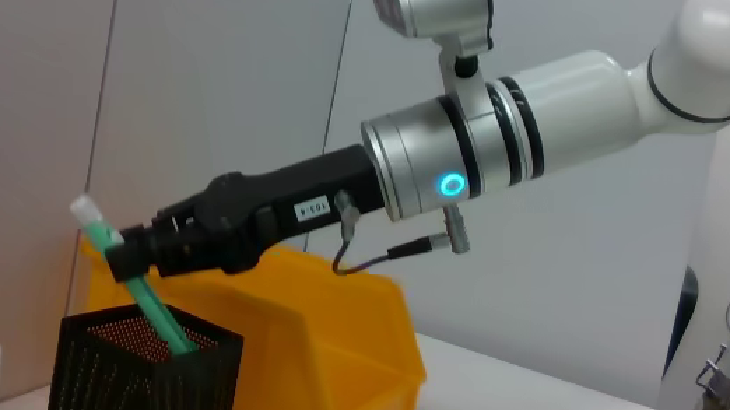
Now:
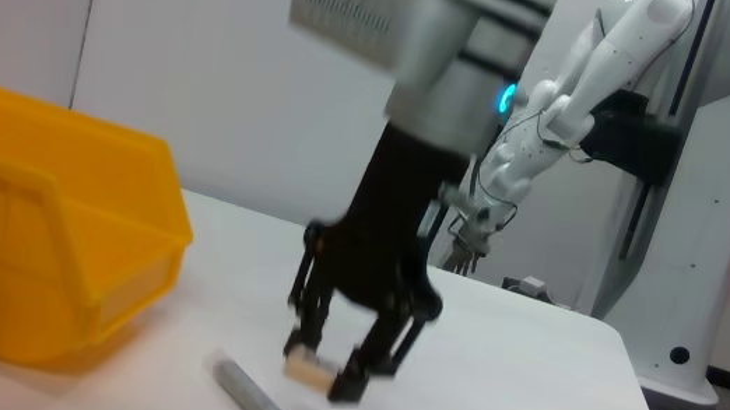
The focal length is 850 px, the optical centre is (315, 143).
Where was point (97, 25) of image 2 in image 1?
hidden
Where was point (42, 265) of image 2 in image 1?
[295, 397]
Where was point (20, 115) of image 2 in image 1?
[270, 260]
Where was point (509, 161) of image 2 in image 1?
out of view
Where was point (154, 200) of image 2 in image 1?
[389, 339]
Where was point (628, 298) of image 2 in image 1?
out of view
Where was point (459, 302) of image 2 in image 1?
out of view
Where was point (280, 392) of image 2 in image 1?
out of view
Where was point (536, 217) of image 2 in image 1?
out of view
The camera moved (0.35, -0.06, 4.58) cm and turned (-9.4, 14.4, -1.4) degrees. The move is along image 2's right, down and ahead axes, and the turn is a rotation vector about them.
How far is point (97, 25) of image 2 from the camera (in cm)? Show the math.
Same point in image 1: hidden, so can't triangulate
Depth ≈ 91.6 cm
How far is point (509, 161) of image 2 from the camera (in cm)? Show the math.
Same point in image 1: out of view, so can't triangulate
Depth ≈ 201.8 cm
